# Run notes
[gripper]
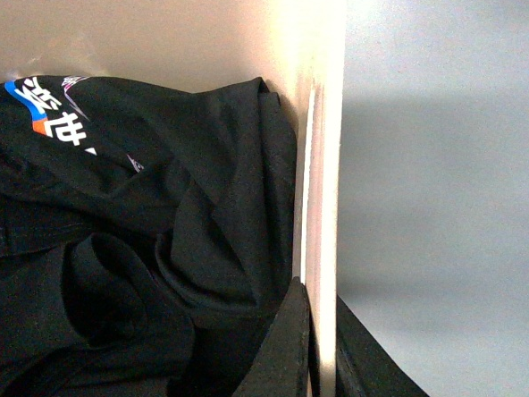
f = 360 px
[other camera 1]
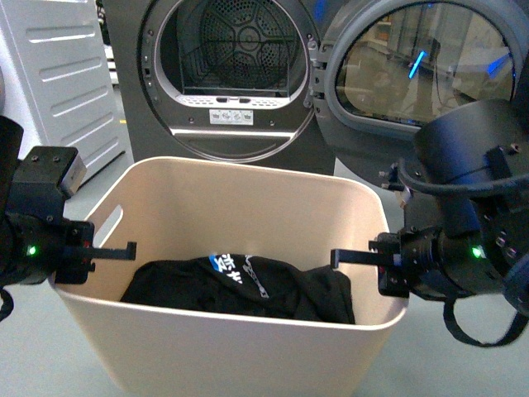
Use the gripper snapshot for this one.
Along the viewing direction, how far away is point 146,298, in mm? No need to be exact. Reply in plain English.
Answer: The depth is 245mm.
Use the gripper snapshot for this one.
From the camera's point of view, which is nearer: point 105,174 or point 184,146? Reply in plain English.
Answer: Point 184,146 is closer.
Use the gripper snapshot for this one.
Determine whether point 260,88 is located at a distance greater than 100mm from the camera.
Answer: Yes.
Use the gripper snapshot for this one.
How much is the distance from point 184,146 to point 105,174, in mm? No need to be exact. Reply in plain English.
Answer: They're about 75mm apart.
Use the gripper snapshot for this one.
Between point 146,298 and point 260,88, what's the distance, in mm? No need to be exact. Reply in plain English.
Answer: About 160mm.
